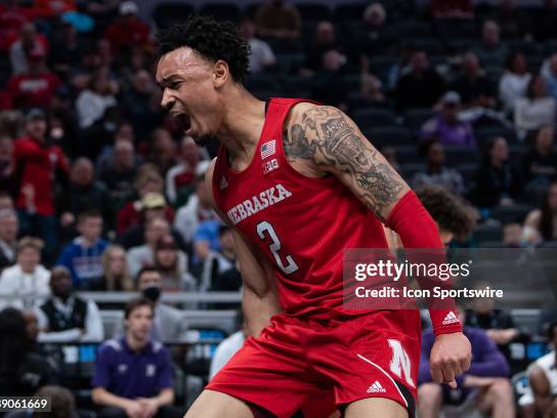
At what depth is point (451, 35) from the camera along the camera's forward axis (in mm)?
15998

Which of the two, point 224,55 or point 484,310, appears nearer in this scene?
point 224,55

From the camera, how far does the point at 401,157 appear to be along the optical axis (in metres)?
12.4

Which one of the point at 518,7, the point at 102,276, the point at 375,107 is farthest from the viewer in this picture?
the point at 518,7

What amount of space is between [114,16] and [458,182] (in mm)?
5607

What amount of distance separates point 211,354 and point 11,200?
3.45 metres

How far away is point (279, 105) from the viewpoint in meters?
4.11

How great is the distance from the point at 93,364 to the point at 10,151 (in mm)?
3649

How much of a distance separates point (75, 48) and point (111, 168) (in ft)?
9.46

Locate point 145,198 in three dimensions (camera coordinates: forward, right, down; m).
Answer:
(10.56, -1.27, -0.10)

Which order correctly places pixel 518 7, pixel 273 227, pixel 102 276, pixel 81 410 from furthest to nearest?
pixel 518 7
pixel 102 276
pixel 81 410
pixel 273 227

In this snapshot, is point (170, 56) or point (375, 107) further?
point (375, 107)

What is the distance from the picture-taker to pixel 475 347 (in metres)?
7.97

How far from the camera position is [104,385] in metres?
7.94

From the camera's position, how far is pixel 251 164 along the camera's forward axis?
161 inches

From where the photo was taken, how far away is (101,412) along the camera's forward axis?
786 cm

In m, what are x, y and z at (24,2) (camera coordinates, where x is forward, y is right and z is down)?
(15.12, -3.48, -2.82)

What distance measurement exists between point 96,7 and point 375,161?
11.7 metres

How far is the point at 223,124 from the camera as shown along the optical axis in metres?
4.12

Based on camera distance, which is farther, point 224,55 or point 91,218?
point 91,218

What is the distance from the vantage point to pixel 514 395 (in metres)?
8.14

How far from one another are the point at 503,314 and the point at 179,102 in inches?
207

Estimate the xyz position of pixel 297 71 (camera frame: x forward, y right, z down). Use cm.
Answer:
(1433, 25, -179)
